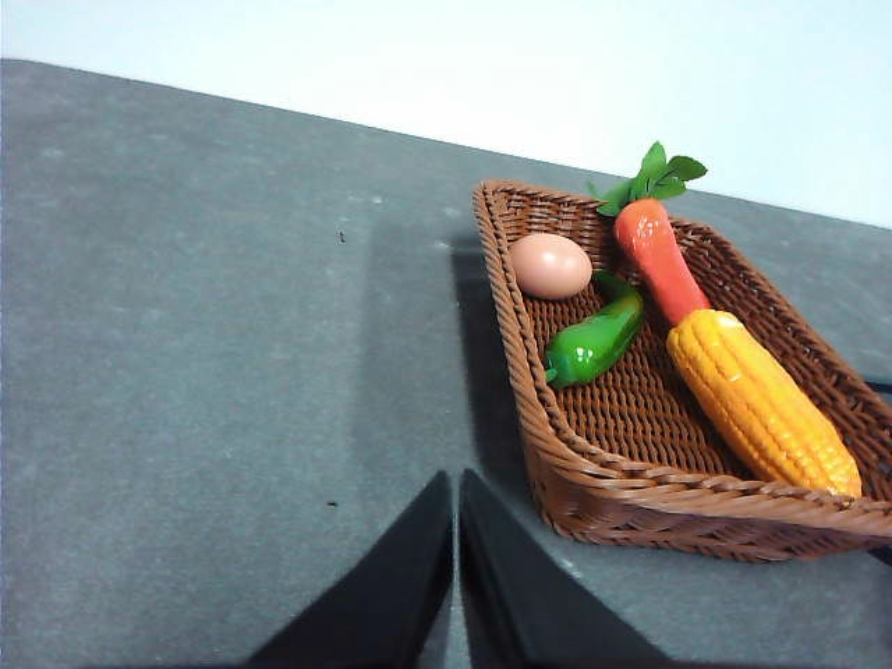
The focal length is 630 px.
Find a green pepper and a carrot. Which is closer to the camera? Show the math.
Green pepper: pixel (597, 343), depth: about 34.2 cm
Carrot: pixel (662, 258), depth: about 42.4 cm
Comparison: 34.2 < 42.4
Closer: green pepper
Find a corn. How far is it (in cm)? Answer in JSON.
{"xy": [760, 399], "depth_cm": 31.5}
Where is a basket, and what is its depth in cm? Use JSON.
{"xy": [626, 496], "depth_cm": 22.1}
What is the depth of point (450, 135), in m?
0.713
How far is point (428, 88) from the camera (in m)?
0.679
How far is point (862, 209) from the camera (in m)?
0.854
